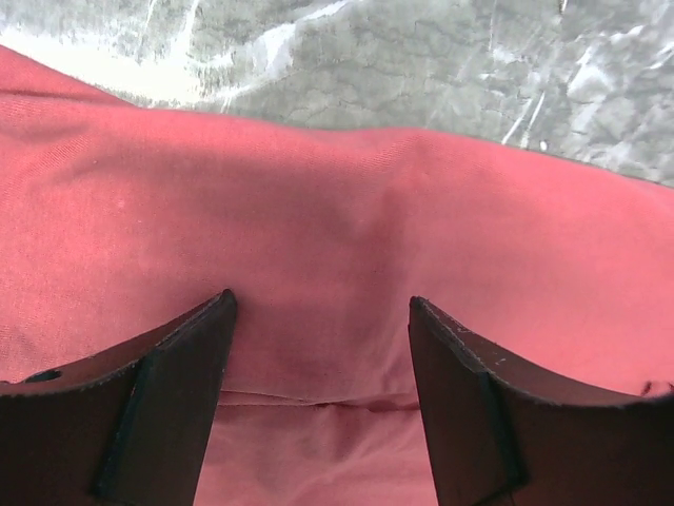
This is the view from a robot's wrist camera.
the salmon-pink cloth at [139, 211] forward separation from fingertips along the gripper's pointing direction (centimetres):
1.4
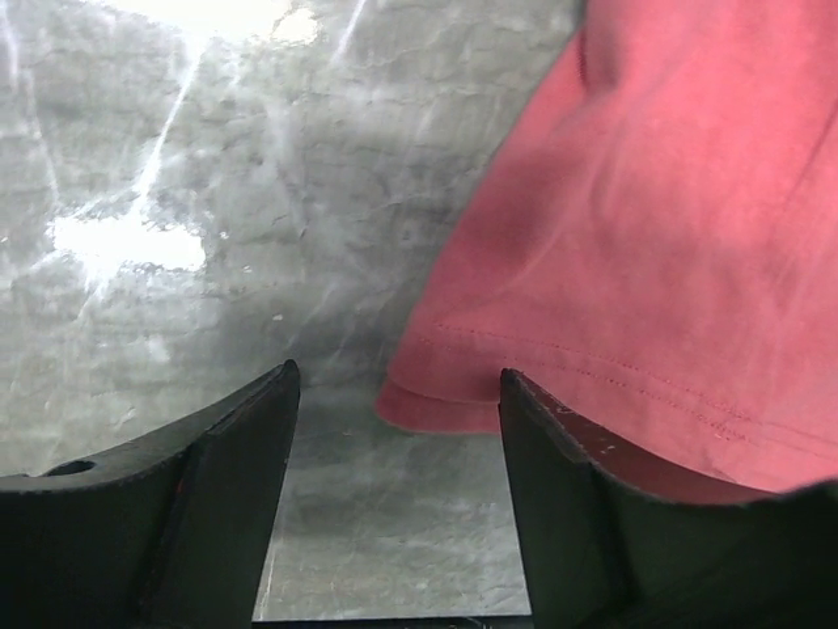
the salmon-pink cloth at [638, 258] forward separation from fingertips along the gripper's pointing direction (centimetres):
3.3
